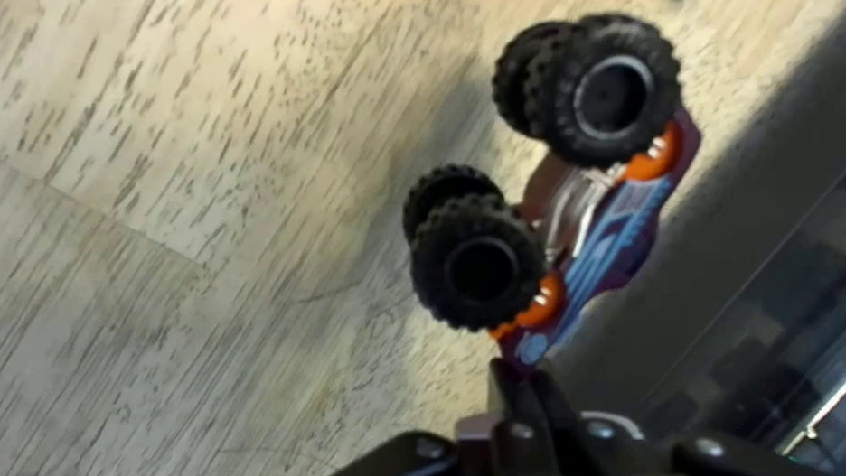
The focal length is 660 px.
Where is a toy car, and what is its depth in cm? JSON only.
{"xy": [514, 263], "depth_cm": 13.4}
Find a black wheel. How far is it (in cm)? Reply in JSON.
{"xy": [478, 256], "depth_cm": 13.4}
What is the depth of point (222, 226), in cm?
18.3
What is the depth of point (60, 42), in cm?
14.9
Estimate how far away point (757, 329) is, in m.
0.21
